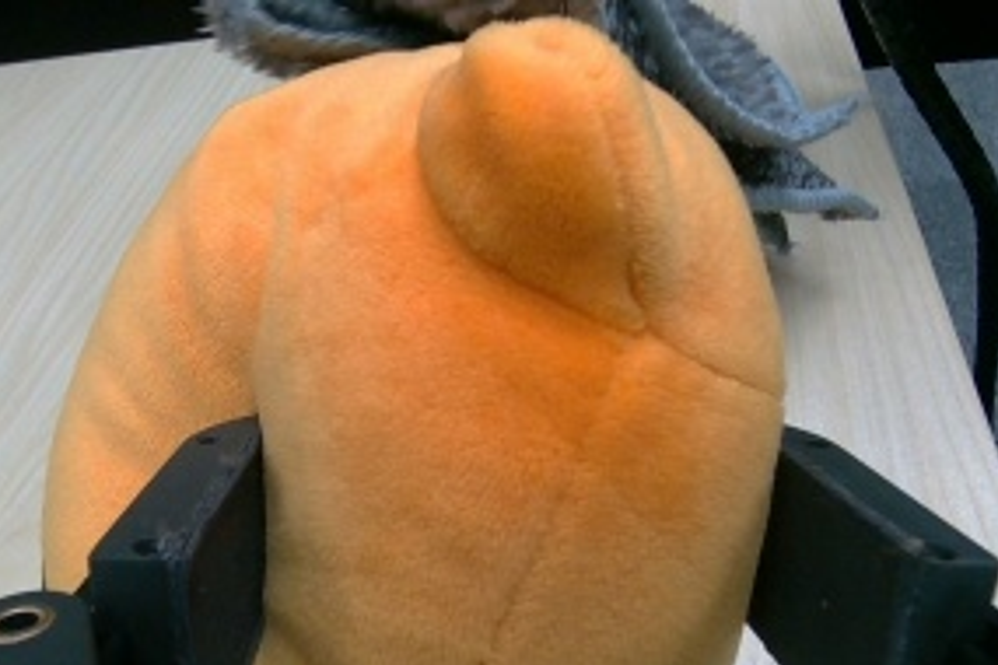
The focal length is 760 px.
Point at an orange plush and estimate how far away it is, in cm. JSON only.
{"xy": [442, 271], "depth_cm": 7.5}
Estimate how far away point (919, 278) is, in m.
0.215
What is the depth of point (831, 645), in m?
0.074
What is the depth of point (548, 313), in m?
0.074
